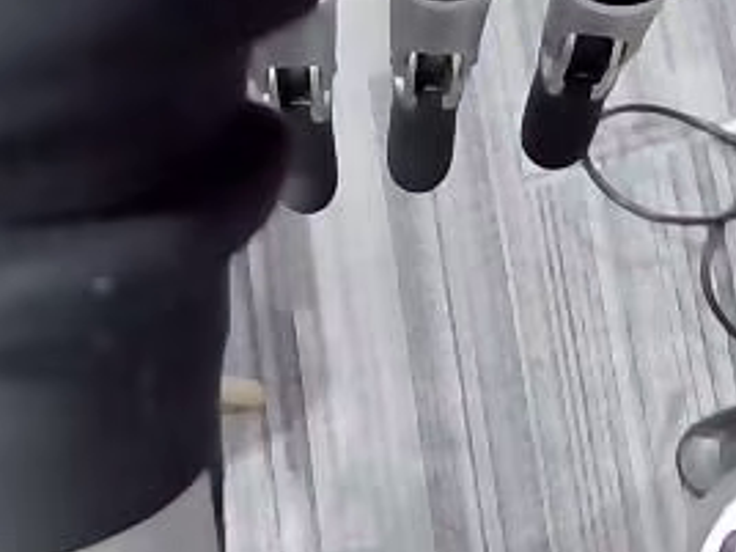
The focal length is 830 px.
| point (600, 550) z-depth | 583 mm |
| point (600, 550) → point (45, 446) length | 586 mm |
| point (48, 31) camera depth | 47 mm |
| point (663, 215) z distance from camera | 594 mm |
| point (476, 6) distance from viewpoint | 147 mm |
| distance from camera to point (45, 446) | 58 mm |
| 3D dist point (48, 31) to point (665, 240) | 591 mm |
